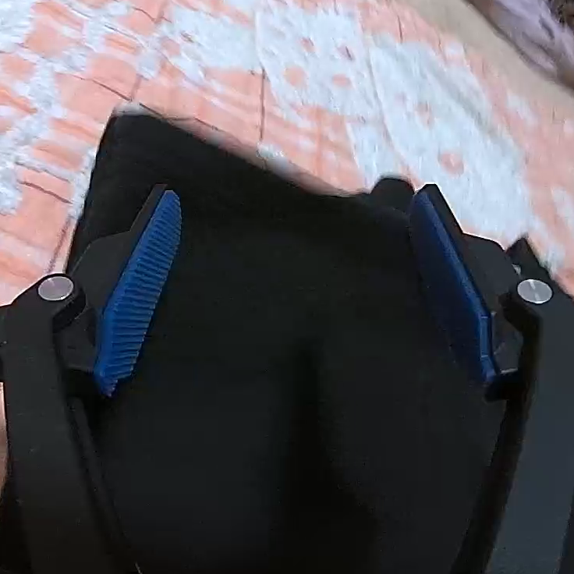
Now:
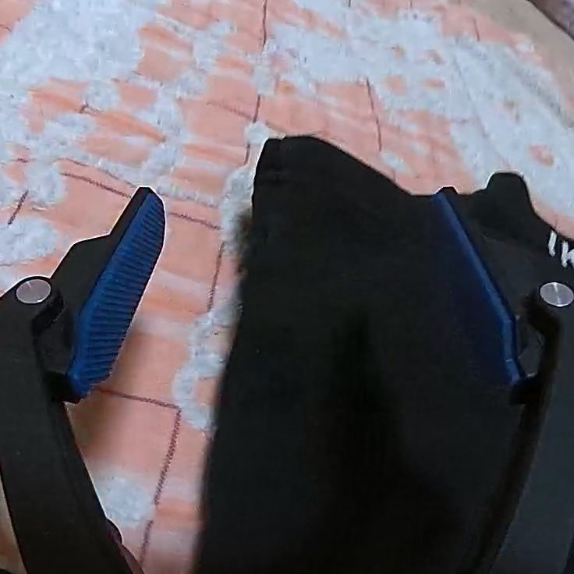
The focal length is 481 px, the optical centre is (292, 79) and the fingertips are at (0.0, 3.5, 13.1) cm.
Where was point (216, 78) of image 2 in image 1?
[100, 56]
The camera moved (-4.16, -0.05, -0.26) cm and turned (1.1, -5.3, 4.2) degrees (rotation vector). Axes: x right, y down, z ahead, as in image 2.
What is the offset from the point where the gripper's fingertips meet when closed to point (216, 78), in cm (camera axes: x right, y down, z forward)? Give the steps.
In image 1: (100, 56)
Lens distortion: too large to triangulate
Depth by eye ≈ 26.2 cm
Right of the camera = (x - centre x) * depth / focal length = (216 - 292) * 26.2 / 481 = -4.1 cm
Down from the camera = (y - centre y) * depth / focal length = (78 - 79) * 26.2 / 481 = -0.1 cm
From the fingertips = (right, down, depth) - fingertips = (-4.1, -0.1, 26.2) - (0.0, 3.5, 13.1) = (-4.1, -3.6, 13.1) cm
Would closing now pinch that exact spot? no
